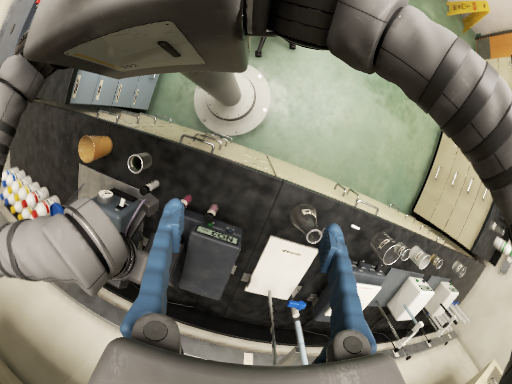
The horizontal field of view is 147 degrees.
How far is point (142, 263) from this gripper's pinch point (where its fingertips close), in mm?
172

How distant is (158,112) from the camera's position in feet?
4.298

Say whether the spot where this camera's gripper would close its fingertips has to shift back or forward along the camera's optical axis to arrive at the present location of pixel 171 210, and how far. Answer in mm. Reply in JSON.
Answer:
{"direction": "back", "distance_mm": 26}

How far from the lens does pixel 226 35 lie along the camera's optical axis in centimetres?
17.8

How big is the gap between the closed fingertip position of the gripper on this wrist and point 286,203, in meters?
0.431

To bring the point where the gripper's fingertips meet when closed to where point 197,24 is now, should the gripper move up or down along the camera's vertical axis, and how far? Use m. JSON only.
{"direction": "up", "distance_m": 0.205}

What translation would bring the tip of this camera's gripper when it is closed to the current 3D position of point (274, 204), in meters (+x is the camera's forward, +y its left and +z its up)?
(0.422, -0.057, -0.006)

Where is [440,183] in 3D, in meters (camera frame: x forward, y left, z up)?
(1.199, -1.599, 0.074)

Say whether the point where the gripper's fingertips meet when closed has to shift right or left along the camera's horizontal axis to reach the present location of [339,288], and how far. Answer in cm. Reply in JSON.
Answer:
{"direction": "right", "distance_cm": 5.1}

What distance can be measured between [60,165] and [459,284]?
2.517 meters

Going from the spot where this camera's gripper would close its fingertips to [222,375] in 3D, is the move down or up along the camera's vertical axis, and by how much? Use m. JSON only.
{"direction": "down", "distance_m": 0.017}

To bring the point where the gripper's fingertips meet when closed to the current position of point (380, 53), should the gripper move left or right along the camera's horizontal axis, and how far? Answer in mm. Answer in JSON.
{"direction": "right", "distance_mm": 115}

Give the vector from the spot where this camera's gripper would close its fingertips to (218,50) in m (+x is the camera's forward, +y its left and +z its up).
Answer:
(0.052, 0.051, 0.229)

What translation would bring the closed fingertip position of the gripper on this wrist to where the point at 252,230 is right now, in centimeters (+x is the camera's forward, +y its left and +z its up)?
(44.8, 1.0, -9.0)

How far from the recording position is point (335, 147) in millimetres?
1402

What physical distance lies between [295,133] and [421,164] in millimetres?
1310

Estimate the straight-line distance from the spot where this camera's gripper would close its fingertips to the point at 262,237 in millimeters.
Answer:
471

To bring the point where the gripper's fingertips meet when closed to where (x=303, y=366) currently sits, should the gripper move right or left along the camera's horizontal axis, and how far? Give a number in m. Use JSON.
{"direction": "right", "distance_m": 0.016}

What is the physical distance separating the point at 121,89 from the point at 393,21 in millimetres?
1202

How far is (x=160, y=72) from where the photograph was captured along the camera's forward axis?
0.323 meters
